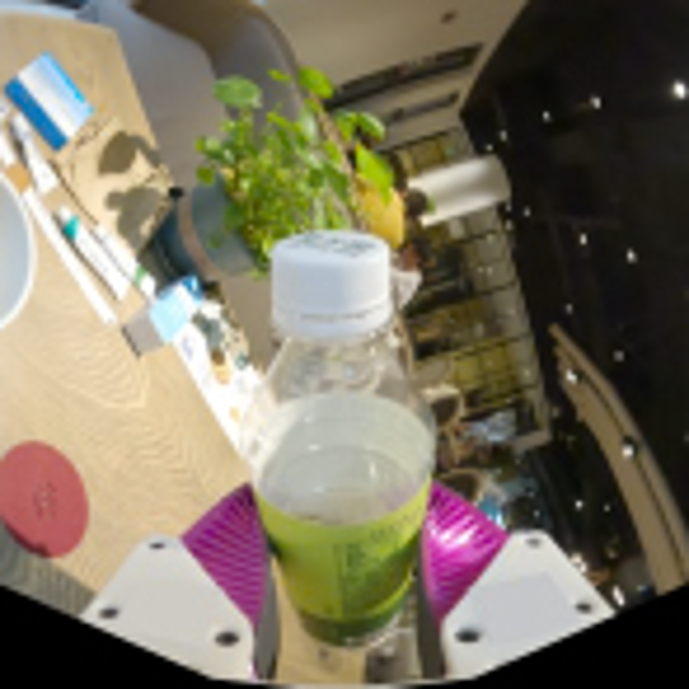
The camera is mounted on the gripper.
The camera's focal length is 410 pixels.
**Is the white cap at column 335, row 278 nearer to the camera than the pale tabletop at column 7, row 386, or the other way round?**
The white cap is nearer.

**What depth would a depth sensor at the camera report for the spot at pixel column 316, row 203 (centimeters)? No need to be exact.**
44 centimeters or so.

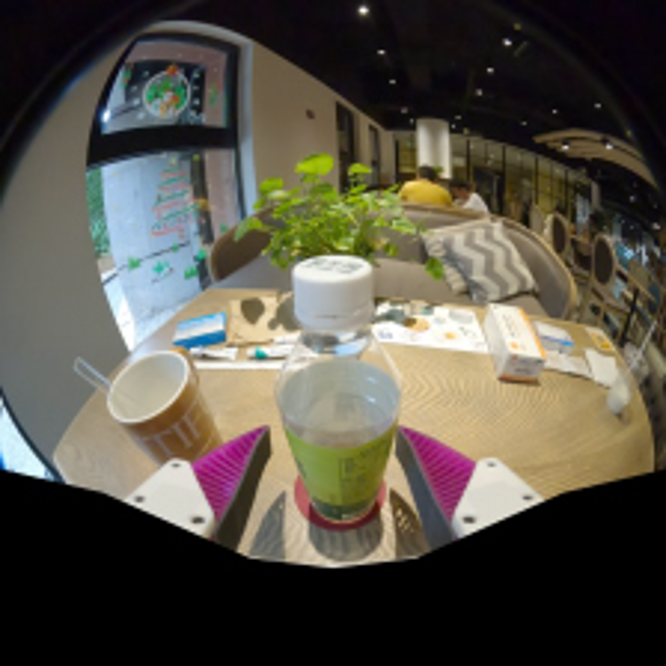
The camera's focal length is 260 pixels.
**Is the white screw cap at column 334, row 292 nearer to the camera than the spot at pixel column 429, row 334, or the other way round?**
The white screw cap at column 334, row 292 is nearer.

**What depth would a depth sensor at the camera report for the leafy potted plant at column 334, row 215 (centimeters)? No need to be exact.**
39 centimeters or so.

